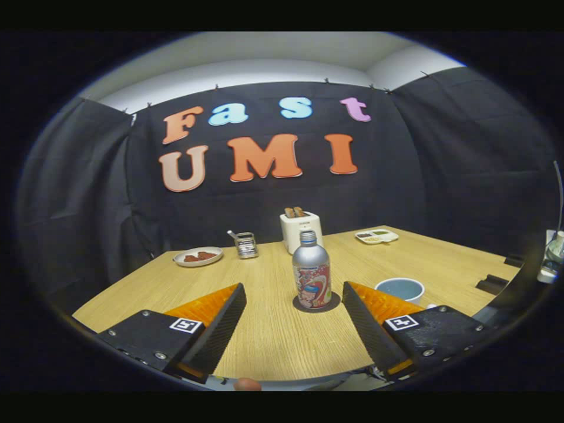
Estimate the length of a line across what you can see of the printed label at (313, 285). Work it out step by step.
True size ≈ 6.0 cm
Opposite edges: (296, 287), (330, 285)
Size in pixels = √((330 − 296)² + (287 − 285)²) = 34 px
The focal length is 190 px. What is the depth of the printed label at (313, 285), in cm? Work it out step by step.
Depth = focal length × true size / size in pixels = 190 × 6.0 / 34 = 33.5 cm
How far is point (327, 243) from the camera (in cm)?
76.5
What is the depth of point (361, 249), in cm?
64.5
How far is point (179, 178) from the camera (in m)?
0.876
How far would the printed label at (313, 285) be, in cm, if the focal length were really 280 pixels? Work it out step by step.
Depth = focal length × true size / size in pixels = 280 × 6.0 / 34 = 49.4 cm
